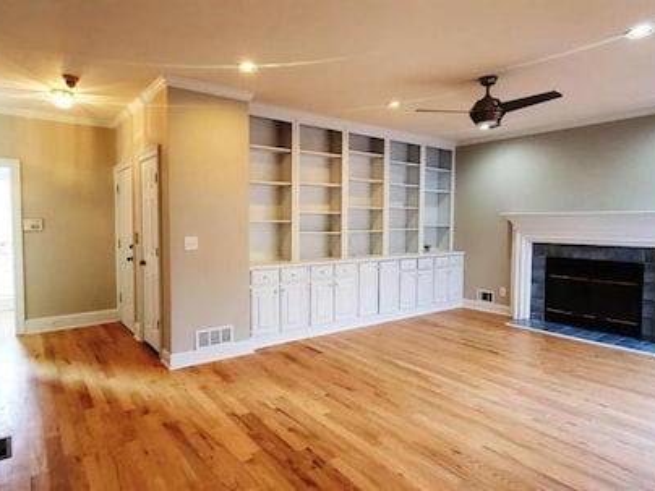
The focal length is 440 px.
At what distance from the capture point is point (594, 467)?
8.26 ft

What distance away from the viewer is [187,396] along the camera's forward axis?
11.2 feet

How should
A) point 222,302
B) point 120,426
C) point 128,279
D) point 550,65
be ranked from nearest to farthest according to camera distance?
point 120,426 < point 550,65 < point 222,302 < point 128,279

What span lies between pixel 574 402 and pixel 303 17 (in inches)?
131

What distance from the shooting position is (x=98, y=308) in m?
5.53

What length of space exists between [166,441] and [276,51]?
9.05 ft

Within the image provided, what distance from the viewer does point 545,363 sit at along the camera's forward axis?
425 centimetres

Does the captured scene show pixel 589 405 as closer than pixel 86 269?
Yes

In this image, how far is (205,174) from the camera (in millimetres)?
4107

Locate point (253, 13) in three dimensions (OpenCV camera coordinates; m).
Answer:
(-0.44, -1.38, 2.60)

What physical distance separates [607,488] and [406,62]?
3042mm

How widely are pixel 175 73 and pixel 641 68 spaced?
12.6ft

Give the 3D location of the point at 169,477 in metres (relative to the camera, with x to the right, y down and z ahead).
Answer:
(-0.86, 1.26, 2.36)

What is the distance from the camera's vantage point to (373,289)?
5732mm

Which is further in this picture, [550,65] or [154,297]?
[154,297]

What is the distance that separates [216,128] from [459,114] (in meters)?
2.76

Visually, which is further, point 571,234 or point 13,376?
point 571,234

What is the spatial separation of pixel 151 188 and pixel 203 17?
2.10 metres

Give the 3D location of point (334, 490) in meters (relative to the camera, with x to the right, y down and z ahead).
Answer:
(0.03, 1.26, 2.27)

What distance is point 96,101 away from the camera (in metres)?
4.52

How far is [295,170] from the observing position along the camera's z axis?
5065 mm

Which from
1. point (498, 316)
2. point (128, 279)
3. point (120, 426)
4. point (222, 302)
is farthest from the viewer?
point (498, 316)

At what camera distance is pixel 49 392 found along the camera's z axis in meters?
3.42
